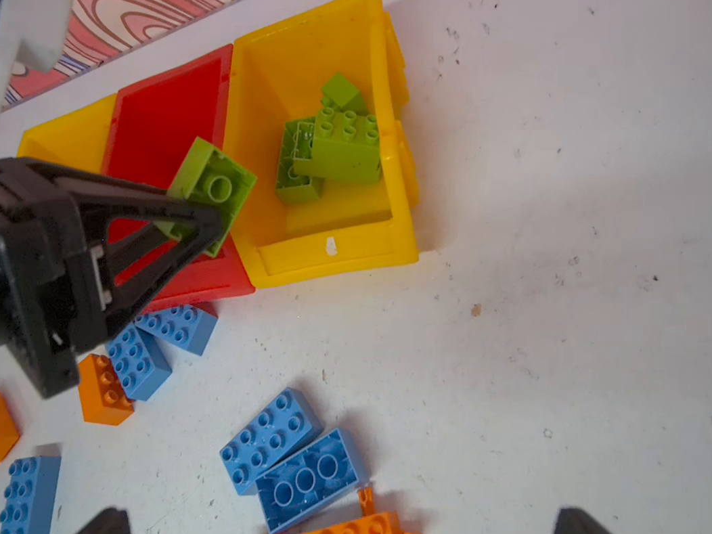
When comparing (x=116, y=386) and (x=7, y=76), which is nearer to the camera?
(x=7, y=76)

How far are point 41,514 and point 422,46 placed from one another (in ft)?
1.552

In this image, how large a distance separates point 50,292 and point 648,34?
39.8cm

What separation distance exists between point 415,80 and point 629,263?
0.217 meters

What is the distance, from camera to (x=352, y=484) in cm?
26.1

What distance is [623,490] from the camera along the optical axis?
0.236 meters

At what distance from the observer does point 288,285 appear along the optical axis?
13.99 inches

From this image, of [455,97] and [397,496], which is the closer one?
[397,496]

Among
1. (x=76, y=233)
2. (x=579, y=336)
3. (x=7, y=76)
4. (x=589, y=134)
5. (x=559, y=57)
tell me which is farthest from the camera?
(x=559, y=57)

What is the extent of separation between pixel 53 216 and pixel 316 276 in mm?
174

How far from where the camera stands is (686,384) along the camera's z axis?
244 mm

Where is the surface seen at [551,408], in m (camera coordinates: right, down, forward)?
(0.111, 0.075, 0.261)

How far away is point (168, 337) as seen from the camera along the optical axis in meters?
0.351

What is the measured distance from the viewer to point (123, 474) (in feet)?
1.122

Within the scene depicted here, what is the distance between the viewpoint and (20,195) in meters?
0.170

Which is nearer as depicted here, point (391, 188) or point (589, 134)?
point (391, 188)

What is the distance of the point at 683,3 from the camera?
0.331m

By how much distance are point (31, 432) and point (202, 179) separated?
1.015 feet

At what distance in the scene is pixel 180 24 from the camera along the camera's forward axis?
579 millimetres

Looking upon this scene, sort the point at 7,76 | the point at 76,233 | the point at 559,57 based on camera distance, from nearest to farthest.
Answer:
1. the point at 7,76
2. the point at 76,233
3. the point at 559,57

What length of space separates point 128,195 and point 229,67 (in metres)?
0.182

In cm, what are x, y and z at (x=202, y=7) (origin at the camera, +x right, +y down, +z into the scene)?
(-19.2, -30.0, 56.4)

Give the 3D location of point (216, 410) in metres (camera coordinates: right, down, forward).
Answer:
(-0.106, 0.101, 0.336)
